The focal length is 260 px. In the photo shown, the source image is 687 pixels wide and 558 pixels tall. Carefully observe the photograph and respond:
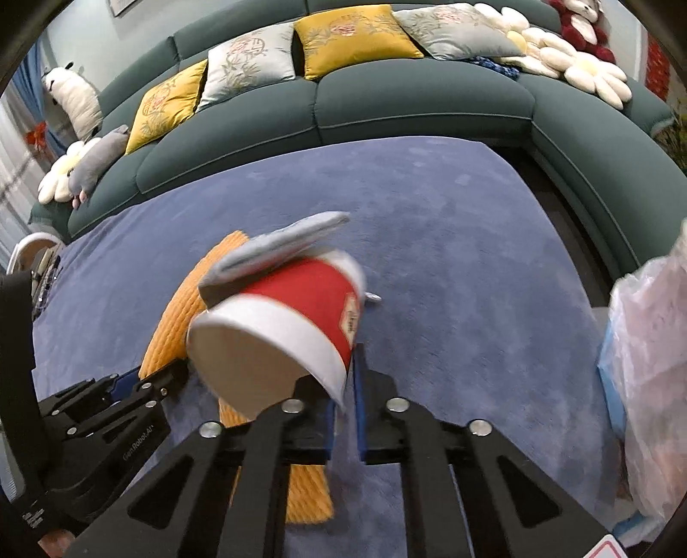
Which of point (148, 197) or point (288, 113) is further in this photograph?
point (148, 197)

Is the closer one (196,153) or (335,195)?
(335,195)

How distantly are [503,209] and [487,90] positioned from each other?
670 mm

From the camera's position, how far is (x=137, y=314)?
8.64 inches

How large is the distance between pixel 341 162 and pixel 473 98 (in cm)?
60.9

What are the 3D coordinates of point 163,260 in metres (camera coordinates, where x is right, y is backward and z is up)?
(-0.210, -0.254, 0.031)

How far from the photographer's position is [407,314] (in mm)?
175

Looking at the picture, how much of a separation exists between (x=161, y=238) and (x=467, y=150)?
1.300ft

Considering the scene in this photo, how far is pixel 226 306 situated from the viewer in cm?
9.5

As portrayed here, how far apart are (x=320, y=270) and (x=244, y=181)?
0.810 feet

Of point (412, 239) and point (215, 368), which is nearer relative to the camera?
point (215, 368)

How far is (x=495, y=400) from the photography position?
0.434 ft

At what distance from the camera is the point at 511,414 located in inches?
4.91

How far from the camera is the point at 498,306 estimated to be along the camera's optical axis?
0.163 metres

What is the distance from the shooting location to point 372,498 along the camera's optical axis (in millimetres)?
116

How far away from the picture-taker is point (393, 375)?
155mm

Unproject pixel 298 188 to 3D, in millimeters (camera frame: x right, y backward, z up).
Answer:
(-51, -270, 107)

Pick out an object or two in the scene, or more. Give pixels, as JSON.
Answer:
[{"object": "plastic bag", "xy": [648, 365]}]
